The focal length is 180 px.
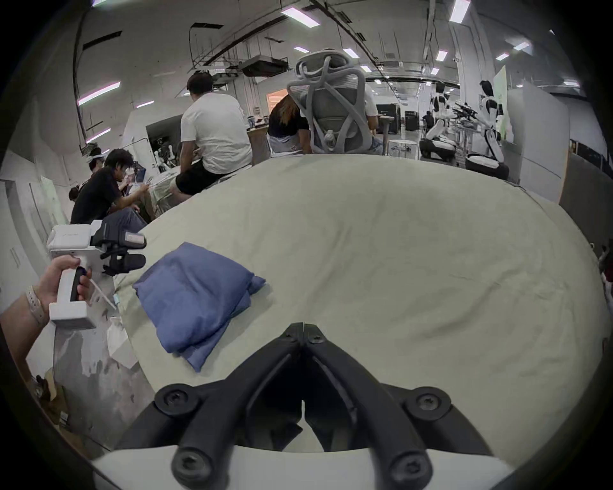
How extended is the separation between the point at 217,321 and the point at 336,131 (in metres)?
1.191

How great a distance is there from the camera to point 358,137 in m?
1.011

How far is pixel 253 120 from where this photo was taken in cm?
187.2

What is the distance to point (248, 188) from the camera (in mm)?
680

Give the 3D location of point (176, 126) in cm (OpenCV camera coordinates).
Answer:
(-455.6, -417.6, 436.4)

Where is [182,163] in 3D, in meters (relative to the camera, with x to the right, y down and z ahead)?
(-0.900, -0.595, 1.027)

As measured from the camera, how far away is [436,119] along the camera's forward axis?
7.186ft

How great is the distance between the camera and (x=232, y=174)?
1162 mm

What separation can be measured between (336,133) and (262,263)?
1.059 meters

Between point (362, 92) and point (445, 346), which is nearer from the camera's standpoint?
point (445, 346)

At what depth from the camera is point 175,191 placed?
1.183m

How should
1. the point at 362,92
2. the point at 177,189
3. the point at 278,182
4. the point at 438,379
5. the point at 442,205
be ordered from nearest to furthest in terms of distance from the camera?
the point at 438,379
the point at 442,205
the point at 278,182
the point at 362,92
the point at 177,189

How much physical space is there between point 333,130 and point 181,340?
1.243 meters

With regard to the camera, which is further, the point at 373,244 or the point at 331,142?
the point at 331,142

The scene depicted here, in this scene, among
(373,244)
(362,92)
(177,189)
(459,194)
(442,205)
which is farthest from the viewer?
(177,189)

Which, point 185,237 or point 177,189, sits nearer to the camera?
point 185,237

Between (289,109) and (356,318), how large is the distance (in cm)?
157.5

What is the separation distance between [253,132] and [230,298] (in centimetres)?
234.0

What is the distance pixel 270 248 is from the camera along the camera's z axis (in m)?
0.332

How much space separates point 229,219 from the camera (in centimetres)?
47.0

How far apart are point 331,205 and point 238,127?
3.587ft

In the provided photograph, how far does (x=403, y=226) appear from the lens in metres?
0.330

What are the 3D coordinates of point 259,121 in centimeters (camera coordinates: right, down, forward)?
(-64.9, -171.3, 208.9)
